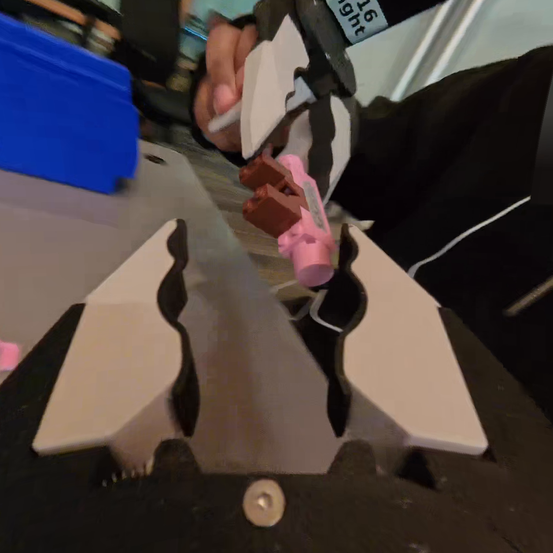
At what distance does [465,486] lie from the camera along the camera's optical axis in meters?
0.058

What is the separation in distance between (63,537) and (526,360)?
262mm

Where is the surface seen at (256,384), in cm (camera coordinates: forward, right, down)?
(25.7, -1.4, 7.6)

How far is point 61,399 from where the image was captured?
6.9cm

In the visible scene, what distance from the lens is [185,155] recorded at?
2.978 m

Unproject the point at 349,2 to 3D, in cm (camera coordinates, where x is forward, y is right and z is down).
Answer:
(22.4, 4.8, -17.9)

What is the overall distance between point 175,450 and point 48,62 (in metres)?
0.554

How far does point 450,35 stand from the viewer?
259.6 cm

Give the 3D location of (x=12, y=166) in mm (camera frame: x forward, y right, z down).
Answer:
(333, -254, -107)

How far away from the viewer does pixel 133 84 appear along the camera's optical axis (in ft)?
5.966

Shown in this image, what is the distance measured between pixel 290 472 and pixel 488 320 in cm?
17.2

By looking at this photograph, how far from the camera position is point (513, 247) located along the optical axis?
25.7 centimetres

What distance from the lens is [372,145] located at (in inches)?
15.49

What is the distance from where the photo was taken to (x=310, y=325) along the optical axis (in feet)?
1.250

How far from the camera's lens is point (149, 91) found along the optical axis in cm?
184.2
